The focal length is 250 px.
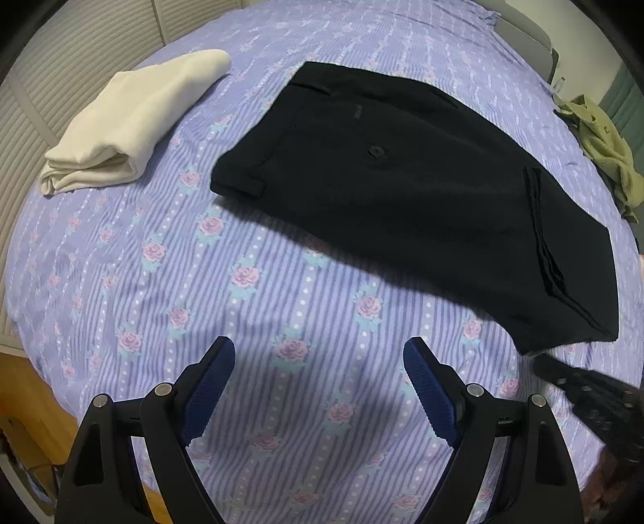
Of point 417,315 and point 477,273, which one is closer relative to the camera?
point 477,273

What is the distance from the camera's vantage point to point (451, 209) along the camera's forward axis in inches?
7.39

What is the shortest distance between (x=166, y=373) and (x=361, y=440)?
0.167 m

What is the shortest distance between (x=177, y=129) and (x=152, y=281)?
7.75 inches

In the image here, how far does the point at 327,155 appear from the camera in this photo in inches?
8.08

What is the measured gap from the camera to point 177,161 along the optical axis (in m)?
0.223

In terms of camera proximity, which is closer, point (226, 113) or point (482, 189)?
point (482, 189)

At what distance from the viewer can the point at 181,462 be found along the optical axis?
0.041 meters

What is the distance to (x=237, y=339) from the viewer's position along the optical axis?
18.0cm

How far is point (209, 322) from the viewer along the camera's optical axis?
0.602 ft

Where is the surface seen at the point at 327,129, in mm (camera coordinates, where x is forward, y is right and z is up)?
(215, 8, 141)

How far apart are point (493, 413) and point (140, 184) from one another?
1.122 ft

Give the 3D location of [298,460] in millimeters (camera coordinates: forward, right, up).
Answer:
(153, -16, -144)

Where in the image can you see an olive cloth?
(603, 157)

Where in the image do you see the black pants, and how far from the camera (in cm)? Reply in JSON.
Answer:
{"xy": [410, 189], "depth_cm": 19.4}

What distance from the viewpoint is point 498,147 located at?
227 millimetres

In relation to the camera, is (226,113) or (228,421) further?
(226,113)

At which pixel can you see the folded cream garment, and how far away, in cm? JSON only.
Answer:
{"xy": [133, 121], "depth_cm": 17.4}

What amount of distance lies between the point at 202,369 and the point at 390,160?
21.7 cm

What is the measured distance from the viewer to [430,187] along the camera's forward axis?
196mm
